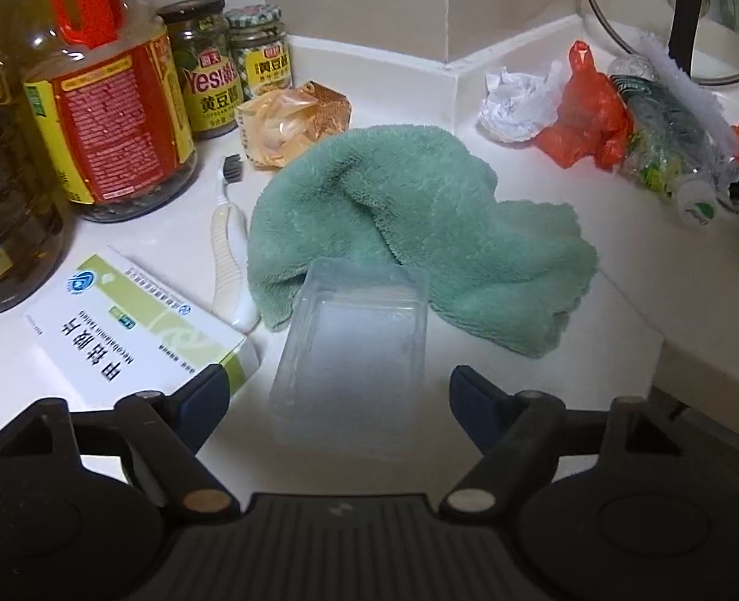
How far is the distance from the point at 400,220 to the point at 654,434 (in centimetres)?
15.1

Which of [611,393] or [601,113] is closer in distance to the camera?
[611,393]

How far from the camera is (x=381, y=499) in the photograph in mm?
63

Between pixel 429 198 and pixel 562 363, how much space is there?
103mm

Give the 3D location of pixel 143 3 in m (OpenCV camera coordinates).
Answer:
(-0.149, -0.195, 0.224)

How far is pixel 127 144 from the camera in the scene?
25.3 cm

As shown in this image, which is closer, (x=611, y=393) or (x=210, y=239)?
(x=611, y=393)

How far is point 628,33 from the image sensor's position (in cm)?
54.4

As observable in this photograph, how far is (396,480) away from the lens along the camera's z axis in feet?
0.57

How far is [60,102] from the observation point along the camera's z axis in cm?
21.2

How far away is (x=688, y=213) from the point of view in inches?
10.26

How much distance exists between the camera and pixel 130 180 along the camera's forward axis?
27.0 centimetres

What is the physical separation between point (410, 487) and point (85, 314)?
0.18m

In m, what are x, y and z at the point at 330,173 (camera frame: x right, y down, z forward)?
(-0.018, -0.057, 0.198)

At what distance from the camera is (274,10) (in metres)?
0.35

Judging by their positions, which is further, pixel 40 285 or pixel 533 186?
pixel 533 186

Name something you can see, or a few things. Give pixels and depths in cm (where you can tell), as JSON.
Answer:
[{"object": "clear tray", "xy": [351, 351]}, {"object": "green towel", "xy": [412, 218], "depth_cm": 20.5}]

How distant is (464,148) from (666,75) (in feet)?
0.83
